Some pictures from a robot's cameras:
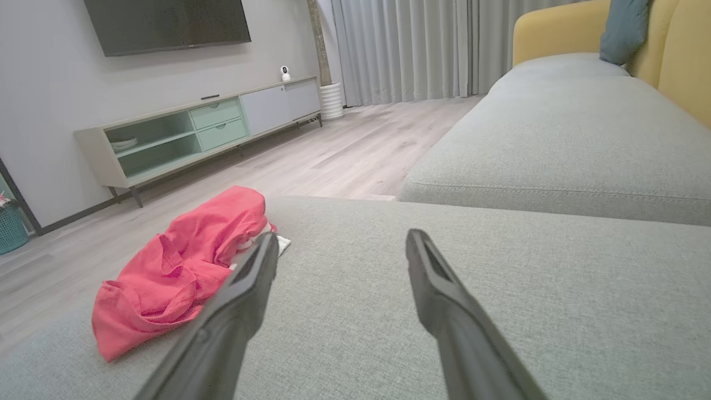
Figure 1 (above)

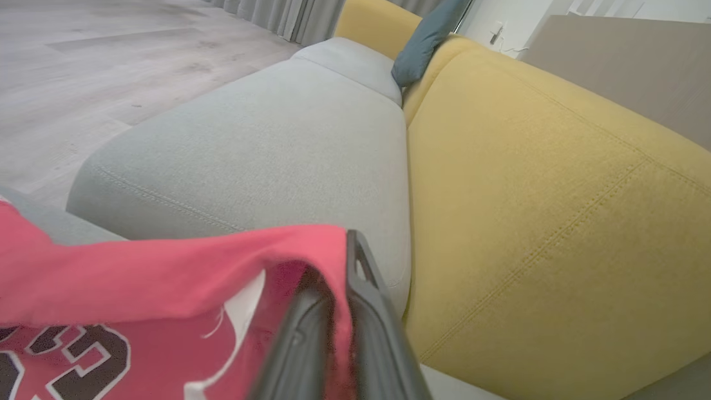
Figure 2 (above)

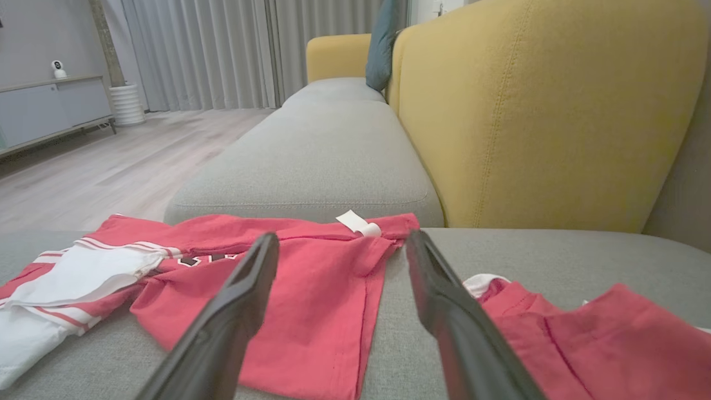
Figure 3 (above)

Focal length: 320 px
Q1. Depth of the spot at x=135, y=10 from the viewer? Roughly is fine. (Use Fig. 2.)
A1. Close to 216 cm.

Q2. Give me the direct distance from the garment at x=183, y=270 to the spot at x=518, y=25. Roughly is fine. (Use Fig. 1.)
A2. Around 299 cm, point to point.

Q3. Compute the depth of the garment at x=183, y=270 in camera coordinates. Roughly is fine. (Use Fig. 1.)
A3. It's roughly 32 cm from the lens.

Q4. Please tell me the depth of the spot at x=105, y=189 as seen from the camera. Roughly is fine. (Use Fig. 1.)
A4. Roughly 201 cm.

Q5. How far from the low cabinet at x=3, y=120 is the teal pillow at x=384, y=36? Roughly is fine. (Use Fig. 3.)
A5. That's roughly 236 cm.

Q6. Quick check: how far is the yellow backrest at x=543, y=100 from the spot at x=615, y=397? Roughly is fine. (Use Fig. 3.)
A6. About 40 cm, straight-line.

